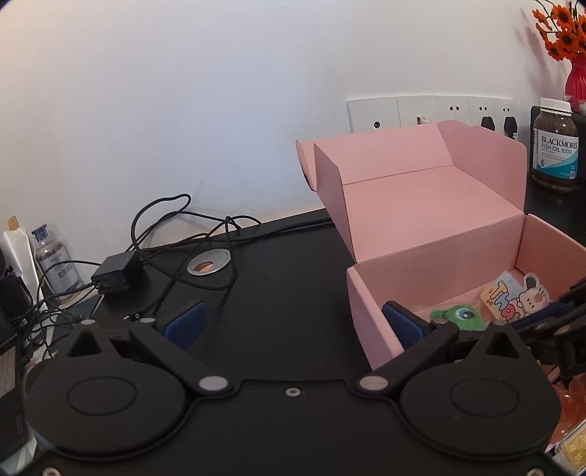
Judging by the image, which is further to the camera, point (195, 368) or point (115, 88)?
point (115, 88)

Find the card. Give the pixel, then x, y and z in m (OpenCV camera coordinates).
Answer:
(520,296), at (0.162, 0.042, 0.143)

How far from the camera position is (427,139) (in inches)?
10.30

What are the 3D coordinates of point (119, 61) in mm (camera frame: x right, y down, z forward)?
(-268, -272, 290)

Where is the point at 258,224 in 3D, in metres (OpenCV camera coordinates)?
(-0.053, -0.022, 0.407)

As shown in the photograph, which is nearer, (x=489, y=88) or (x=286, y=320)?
(x=286, y=320)

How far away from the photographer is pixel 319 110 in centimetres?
37.6

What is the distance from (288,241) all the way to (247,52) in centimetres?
28.0

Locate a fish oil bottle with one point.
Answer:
(555,147)

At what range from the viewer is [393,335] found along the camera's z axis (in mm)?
110

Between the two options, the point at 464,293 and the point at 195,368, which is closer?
the point at 195,368

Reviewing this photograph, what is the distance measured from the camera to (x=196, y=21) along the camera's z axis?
0.291 m

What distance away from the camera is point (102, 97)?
30.7 cm

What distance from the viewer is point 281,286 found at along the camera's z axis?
0.262 metres

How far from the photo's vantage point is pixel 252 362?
18.2 centimetres

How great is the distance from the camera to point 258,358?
0.609 ft

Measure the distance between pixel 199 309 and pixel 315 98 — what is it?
0.353 metres

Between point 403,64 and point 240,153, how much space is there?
307 millimetres

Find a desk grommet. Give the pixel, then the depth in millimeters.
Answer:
[208, 265], 319 millimeters

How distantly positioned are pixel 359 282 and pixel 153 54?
0.416 metres

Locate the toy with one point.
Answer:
(458, 317)
